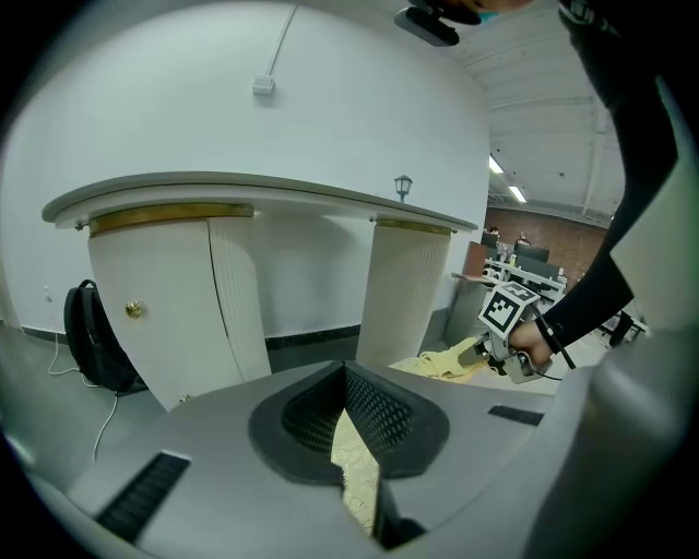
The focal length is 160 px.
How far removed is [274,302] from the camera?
787mm

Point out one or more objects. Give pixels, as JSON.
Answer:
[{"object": "dark backpack", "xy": [93, 340]}, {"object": "white cabinet", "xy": [174, 307]}]

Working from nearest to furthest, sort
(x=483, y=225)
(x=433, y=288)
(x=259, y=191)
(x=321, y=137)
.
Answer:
(x=259, y=191), (x=433, y=288), (x=321, y=137), (x=483, y=225)

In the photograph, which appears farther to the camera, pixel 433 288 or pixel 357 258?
pixel 357 258

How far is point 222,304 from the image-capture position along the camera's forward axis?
26.3 centimetres

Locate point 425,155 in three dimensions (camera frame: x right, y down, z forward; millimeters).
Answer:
(505, -785, 829)

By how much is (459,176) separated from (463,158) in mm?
173

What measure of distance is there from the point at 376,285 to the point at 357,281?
34.7cm

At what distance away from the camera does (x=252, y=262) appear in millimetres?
365

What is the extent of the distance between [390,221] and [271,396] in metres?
0.521

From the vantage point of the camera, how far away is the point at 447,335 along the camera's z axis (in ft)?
4.657

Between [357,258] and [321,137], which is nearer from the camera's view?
[321,137]

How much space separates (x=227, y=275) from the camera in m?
0.270

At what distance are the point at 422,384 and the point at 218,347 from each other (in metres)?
0.355

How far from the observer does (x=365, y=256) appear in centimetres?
90.1

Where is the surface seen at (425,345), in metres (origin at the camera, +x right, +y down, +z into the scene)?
(0.752, 0.615, 1.395)

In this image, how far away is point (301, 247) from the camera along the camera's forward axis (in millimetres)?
753

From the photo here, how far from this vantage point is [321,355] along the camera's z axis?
0.876 metres
